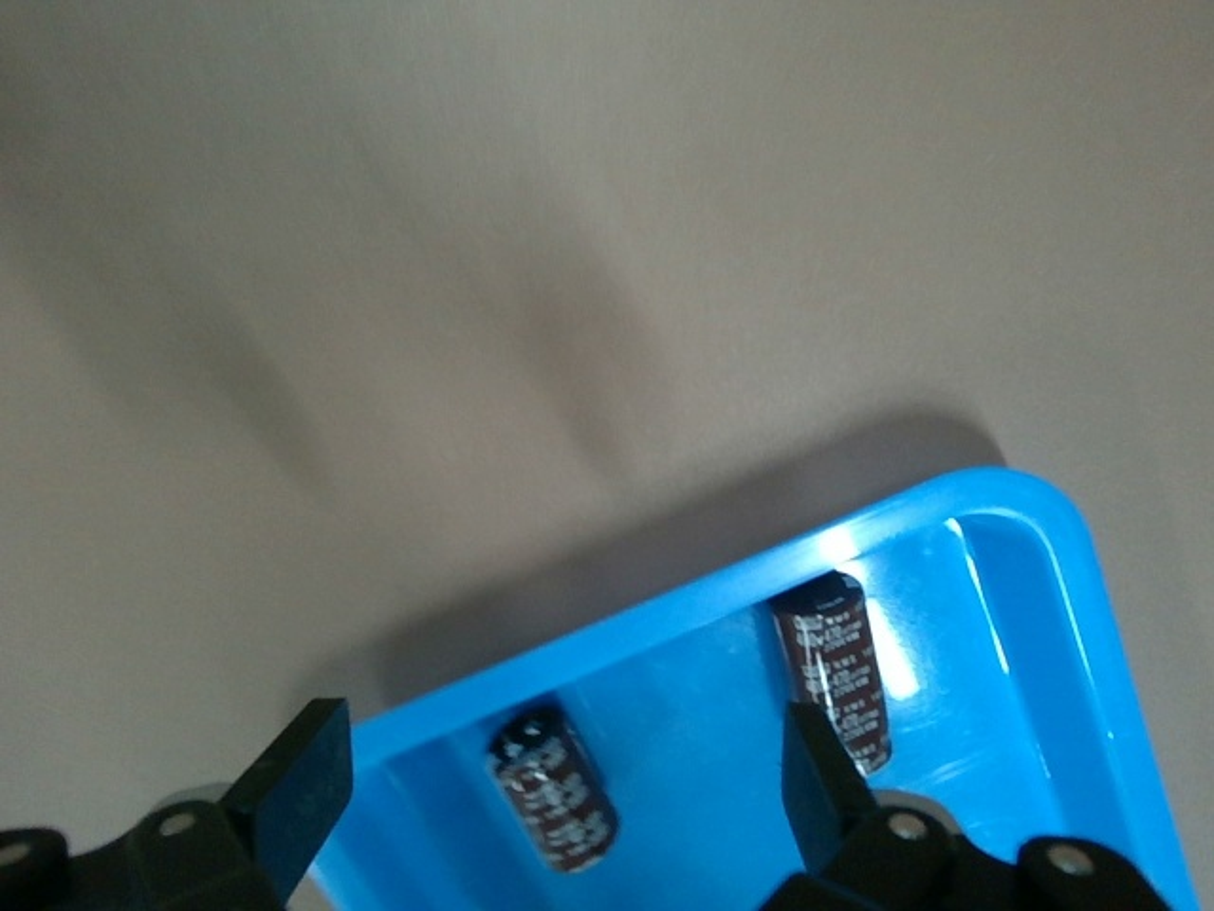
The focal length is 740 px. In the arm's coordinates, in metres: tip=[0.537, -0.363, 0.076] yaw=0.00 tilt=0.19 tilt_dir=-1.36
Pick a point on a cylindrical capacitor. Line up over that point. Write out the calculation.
Cylindrical capacitor: at (820, 615)
Going straight down, the gripper lands at: (569, 638)
Error right in the image ≈ 0.073 m
Error up in the image ≈ 0.003 m
Image right, in the arm's axes = (cos(yaw), sin(yaw)) = (cos(0.00), sin(0.00)) = (1.000, 0.000)
Image up, in the arm's axes = (-sin(yaw), cos(yaw)) = (0.000, 1.000)
Move = error right × image right + error up × image up = 0.073 × (1.000, 0.000) + 0.003 × (0.000, 1.000) = (0.073, 0.003) m
Goal = tip + move = (0.537, -0.363) + (0.073, 0.003) = (0.610, -0.360) m
Distance to move = √(0.073² + 0.003²) = 0.073 m
Lined up before the move (within 0.02 m)? 0.073 ≥ 0.02, so no
